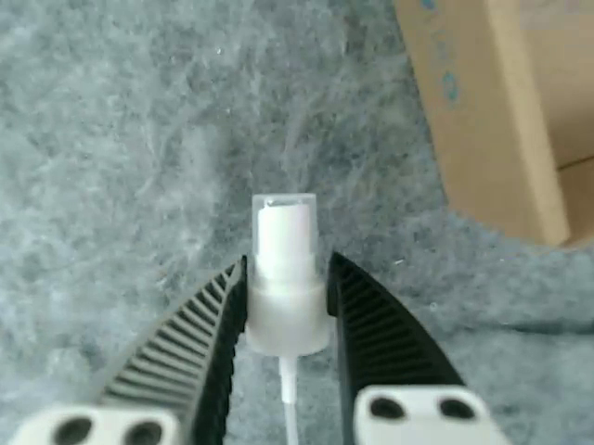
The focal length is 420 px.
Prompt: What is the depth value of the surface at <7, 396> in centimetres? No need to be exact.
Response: 15 centimetres

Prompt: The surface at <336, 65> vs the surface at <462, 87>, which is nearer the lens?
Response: the surface at <462, 87>

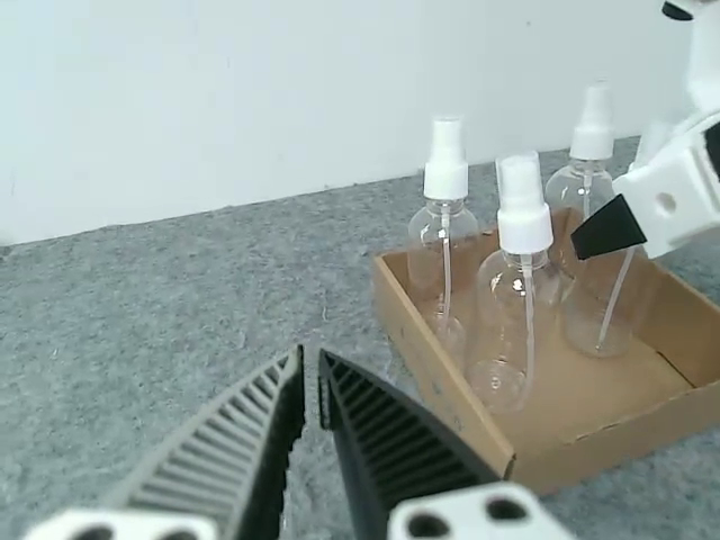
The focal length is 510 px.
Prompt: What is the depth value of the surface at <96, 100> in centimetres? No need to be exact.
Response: 40 centimetres

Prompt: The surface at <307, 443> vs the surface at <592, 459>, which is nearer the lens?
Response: the surface at <592, 459>

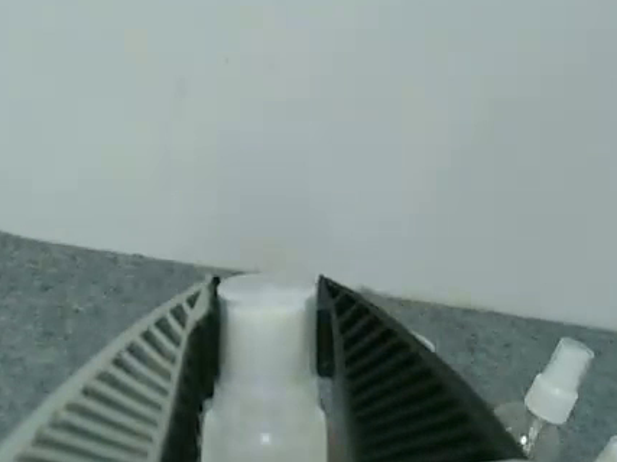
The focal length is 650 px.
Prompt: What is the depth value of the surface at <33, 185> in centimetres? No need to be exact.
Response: 48 centimetres

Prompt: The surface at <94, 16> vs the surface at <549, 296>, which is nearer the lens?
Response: the surface at <94, 16>

